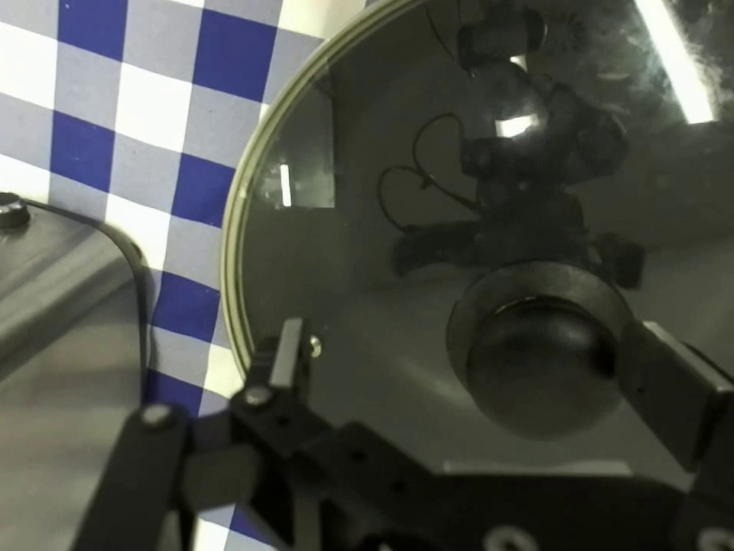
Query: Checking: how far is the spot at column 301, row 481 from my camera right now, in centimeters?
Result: Around 9.5 cm
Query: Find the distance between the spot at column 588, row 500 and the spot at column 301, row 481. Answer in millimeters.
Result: Around 47 mm
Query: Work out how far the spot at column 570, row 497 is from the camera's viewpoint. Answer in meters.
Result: Around 0.092 m
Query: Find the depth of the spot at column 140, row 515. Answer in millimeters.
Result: Around 83 mm
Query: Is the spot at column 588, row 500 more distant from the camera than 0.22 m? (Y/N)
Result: N
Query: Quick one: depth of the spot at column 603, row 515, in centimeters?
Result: Around 8.8 cm
